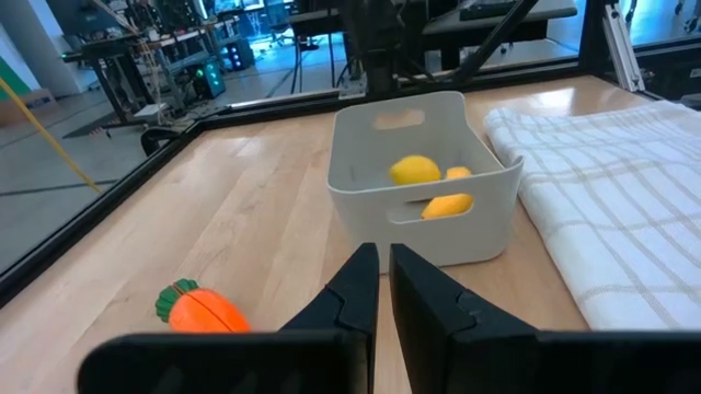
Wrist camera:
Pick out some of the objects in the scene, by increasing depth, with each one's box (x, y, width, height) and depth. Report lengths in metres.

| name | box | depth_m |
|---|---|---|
| orange toy carrot | [156, 279, 95, 54] | 0.240 |
| white striped cloth | [485, 102, 216, 227] | 0.287 |
| black office desk | [62, 37, 92, 92] | 3.441 |
| black computer tower | [189, 60, 37, 40] | 4.030 |
| black computer tower | [226, 38, 29, 33] | 4.562 |

